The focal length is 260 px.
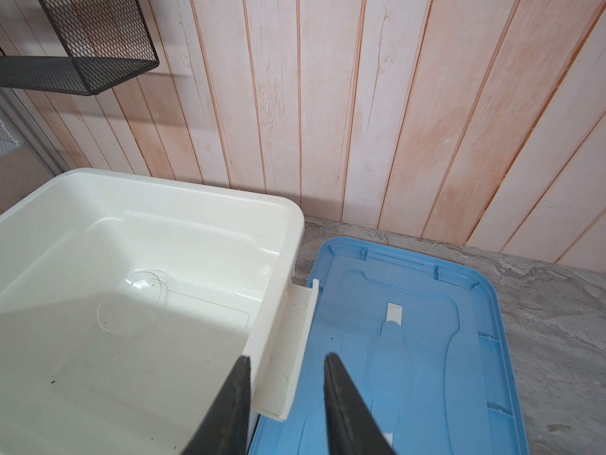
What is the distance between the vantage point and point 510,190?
360 mm

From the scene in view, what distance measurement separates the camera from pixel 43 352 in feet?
0.974

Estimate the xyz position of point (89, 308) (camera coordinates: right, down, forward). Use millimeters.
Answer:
(-309, 110, 347)

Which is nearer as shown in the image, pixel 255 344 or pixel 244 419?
pixel 244 419

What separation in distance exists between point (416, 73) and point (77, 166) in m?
0.764

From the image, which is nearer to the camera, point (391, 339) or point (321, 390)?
point (321, 390)

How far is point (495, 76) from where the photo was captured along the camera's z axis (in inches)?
11.30

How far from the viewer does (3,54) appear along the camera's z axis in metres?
0.385

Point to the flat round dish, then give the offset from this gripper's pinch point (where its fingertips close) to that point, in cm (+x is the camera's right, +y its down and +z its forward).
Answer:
[130,302], offset (-25.5, 5.7, 27.5)

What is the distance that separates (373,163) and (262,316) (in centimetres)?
29.2

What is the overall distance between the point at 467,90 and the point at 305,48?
7.72 inches

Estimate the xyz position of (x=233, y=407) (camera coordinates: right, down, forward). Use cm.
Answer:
(-1.9, 4.5, 6.8)

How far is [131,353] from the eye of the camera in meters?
0.323

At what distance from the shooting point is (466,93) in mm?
304

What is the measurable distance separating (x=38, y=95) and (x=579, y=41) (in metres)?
0.847

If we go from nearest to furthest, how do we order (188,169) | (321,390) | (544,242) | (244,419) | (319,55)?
(244,419) → (321,390) → (319,55) → (544,242) → (188,169)

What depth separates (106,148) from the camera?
530 millimetres

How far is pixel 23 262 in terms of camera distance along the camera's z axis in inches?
10.56
